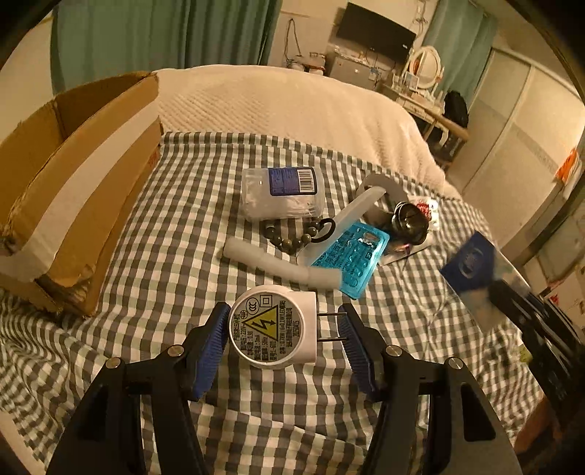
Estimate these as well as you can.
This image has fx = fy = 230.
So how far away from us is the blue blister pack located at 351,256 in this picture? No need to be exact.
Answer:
Approximately 240 millimetres.
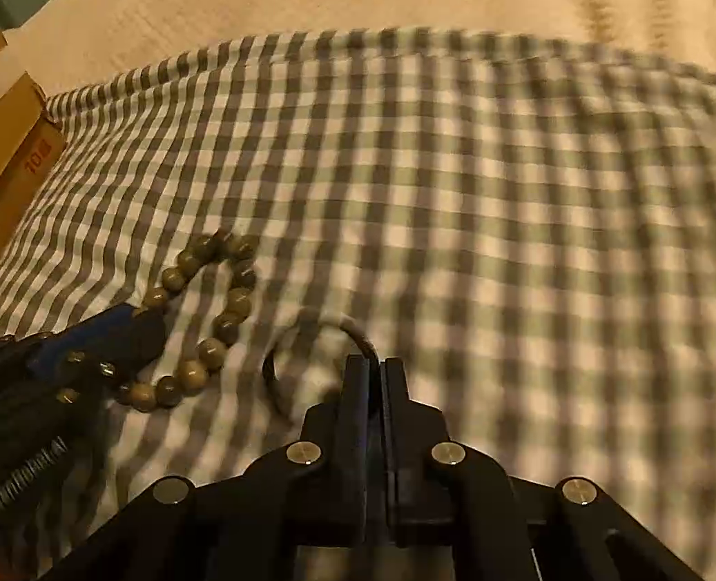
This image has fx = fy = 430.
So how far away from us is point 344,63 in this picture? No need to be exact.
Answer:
Approximately 202 millimetres.
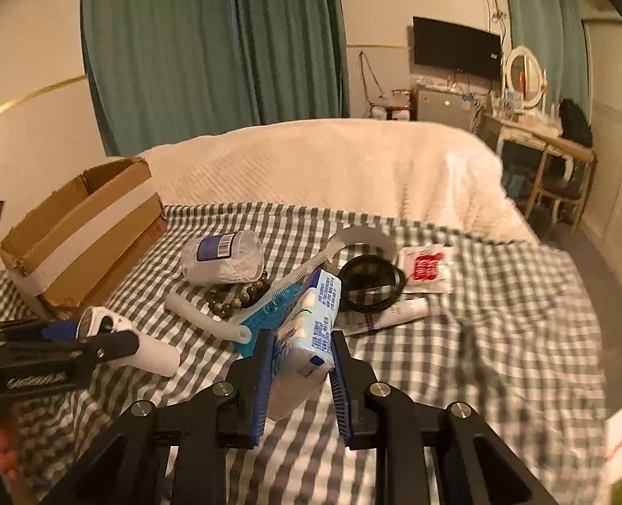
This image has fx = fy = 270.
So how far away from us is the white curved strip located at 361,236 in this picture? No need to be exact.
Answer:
Approximately 337 millimetres.
